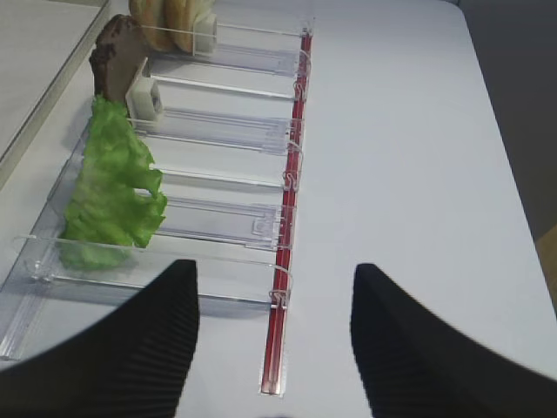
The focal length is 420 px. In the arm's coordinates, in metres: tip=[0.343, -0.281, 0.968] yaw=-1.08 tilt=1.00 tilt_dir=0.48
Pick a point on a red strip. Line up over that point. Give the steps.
Red strip: pixel (277, 317)
Where the gripper would land: (274, 401)
Gap right in the picture ≈ 0.001 m
Gap up in the picture ≈ 0.054 m
Picture right, in the arm's axes = (cos(yaw), sin(yaw)) = (cos(-1.08), sin(-1.08)) = (0.471, -0.882)
Picture up, in the arm's axes = (-sin(yaw), cos(yaw)) = (0.882, 0.471)
Move = gap right × picture right + gap up × picture up = 0.001 × (0.471, -0.882) + 0.054 × (0.882, 0.471) = (0.048, 0.025) m
New position = tip + move = (0.343, -0.281) + (0.048, 0.025) = (0.391, -0.256) m
Distance to move = √(0.048² + 0.025²) = 0.054 m
Lined up before the move (within 0.02 m)? 0.054 ≥ 0.02, so no
